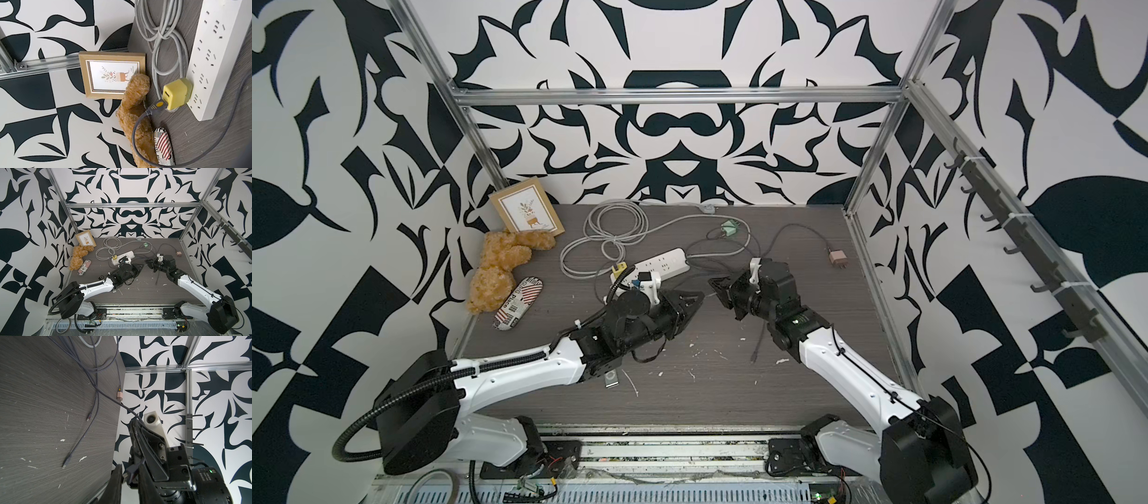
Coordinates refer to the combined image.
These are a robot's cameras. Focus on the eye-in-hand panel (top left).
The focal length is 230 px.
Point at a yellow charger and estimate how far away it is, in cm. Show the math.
Pixel: (177, 92)
Opposite edges: (164, 100), (193, 86)
Size in the image = √((193 − 164)² + (100 − 86)²) = 32 px
Physical size ≈ 5.5 cm
Distance from the camera = focal length × physical size ÷ size in the image = 230 × 5.5 ÷ 32 = 39.5 cm
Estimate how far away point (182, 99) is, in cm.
39.8
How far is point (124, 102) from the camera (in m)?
0.69
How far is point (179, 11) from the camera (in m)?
0.43
